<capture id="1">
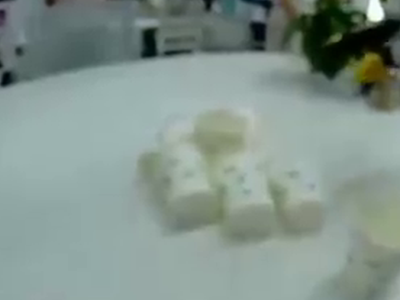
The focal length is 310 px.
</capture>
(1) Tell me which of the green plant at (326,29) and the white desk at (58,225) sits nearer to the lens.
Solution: white desk
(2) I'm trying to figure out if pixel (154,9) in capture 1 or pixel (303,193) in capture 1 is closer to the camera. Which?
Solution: pixel (303,193) in capture 1
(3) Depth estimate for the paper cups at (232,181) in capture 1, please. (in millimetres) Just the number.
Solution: 332
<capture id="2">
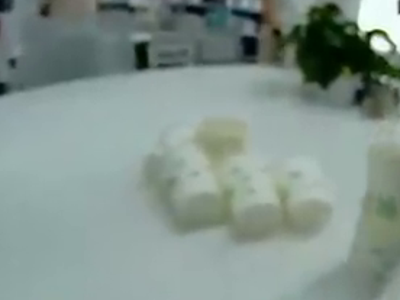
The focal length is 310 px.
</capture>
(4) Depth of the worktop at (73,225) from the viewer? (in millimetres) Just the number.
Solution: 337
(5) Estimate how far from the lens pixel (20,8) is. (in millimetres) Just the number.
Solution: 2456
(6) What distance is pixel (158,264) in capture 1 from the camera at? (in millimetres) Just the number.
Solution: 291
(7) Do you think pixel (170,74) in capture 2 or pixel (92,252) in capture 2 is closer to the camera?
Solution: pixel (92,252) in capture 2
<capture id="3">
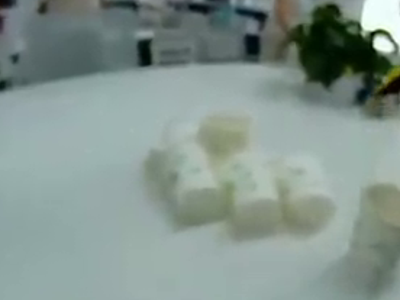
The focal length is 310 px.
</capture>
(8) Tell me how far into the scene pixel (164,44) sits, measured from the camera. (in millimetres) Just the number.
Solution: 2949
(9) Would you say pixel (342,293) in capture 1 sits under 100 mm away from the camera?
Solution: no
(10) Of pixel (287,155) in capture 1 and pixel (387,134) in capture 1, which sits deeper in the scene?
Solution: pixel (387,134) in capture 1
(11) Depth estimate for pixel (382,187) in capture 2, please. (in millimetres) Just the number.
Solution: 226
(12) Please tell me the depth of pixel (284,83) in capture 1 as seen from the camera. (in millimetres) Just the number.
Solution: 943
